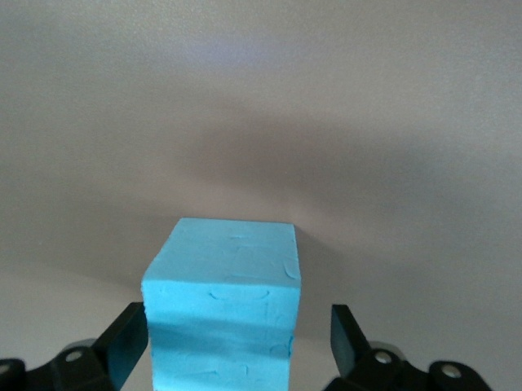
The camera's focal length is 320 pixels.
How far from the camera would you say the block at (225, 309) is?
Along the camera's viewing axis, the block at (225, 309) is 12.0 cm out.
The block at (225, 309) — how much sideways and how much up or down to line up?
The lateral and vertical move bringing the gripper in line with the block at (225, 309) is 0.4 cm left and 2.1 cm up.
